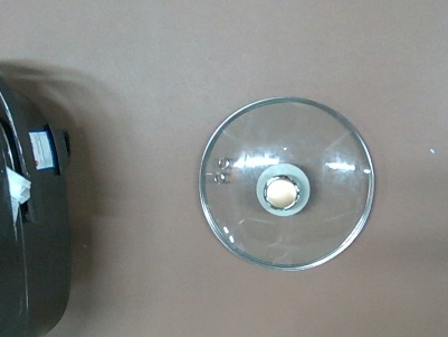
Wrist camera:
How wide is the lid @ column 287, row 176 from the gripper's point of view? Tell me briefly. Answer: The breadth of the lid @ column 287, row 176 is about 240 millimeters.
